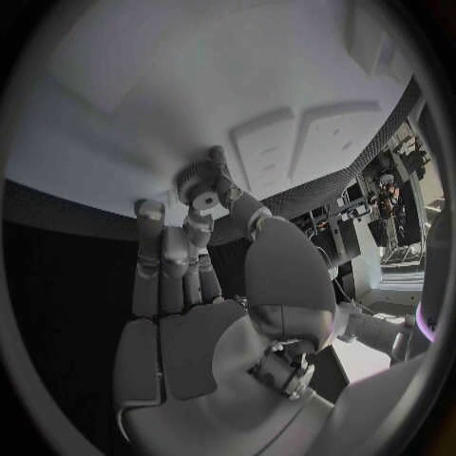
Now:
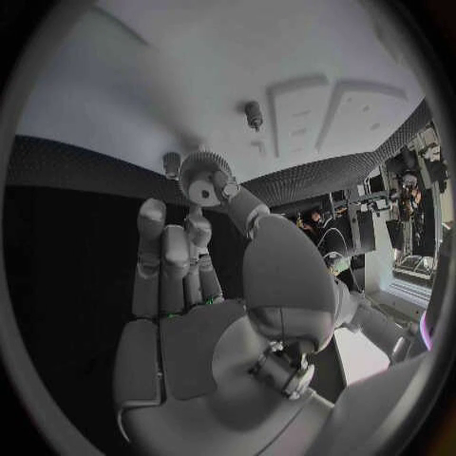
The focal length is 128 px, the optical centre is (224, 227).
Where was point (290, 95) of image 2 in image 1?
[253, 135]
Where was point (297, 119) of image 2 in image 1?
[265, 156]
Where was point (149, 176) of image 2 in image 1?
[125, 220]
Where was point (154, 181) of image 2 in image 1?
[130, 225]
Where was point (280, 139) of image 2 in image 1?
[250, 176]
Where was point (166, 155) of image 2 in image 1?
[138, 202]
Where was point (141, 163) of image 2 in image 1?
[114, 210]
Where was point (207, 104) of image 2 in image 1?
[170, 155]
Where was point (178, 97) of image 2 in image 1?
[140, 151]
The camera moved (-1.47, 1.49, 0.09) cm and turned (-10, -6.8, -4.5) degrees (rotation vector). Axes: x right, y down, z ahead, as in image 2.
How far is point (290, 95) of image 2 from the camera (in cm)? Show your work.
In image 1: (253, 135)
Lens distortion: too large to triangulate
Depth by eye ≈ 7.3 cm
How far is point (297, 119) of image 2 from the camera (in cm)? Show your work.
In image 1: (265, 156)
Lens distortion: too large to triangulate
Depth by eye ≈ 9.8 cm
